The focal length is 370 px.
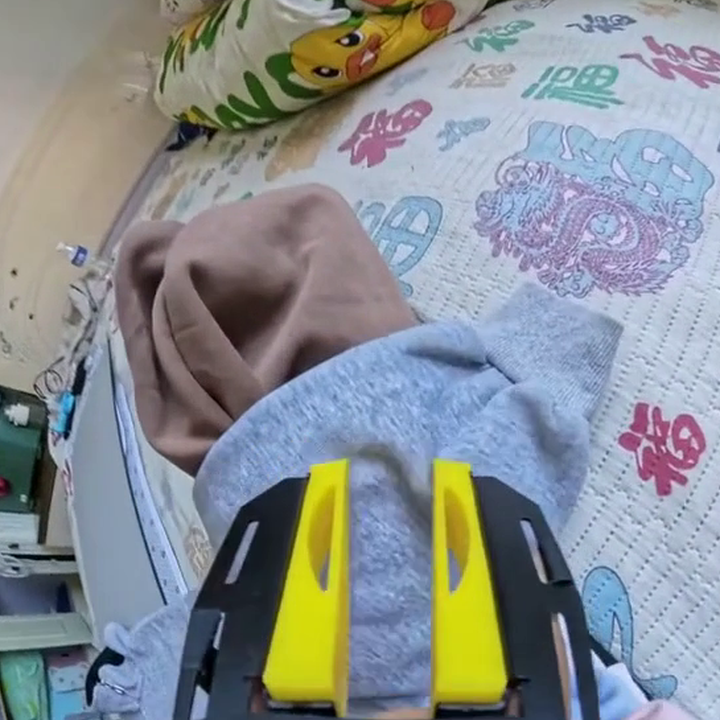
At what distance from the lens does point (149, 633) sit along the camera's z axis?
470 millimetres

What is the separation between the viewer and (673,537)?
16.4cm

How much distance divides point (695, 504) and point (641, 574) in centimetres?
5.8

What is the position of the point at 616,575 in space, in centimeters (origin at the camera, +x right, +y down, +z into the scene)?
(16.7, 12.8, 17.6)

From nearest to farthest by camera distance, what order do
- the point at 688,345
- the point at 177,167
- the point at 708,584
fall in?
1. the point at 708,584
2. the point at 688,345
3. the point at 177,167

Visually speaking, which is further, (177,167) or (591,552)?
(177,167)

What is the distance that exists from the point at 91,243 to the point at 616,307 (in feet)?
7.530

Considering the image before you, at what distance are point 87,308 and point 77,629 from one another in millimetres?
2301

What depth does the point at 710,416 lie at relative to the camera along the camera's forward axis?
17.8 centimetres

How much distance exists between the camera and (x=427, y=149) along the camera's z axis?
1.498 feet

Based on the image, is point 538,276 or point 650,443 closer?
point 650,443

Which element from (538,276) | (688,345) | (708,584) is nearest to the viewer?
(708,584)

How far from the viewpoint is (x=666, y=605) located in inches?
5.79

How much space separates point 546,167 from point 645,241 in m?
0.131

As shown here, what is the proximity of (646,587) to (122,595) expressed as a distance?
36.89 inches

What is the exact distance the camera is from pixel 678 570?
153 millimetres

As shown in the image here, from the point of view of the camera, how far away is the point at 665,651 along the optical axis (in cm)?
13.3

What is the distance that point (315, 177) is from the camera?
23.89 inches

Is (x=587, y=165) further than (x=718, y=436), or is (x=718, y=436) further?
(x=587, y=165)

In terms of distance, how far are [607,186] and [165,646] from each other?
2.677 feet

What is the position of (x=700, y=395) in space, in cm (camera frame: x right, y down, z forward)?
(22.4, 0.6, 18.6)

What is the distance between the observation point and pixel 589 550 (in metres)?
0.194

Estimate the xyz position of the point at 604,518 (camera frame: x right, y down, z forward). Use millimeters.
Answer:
(162, 95, 197)
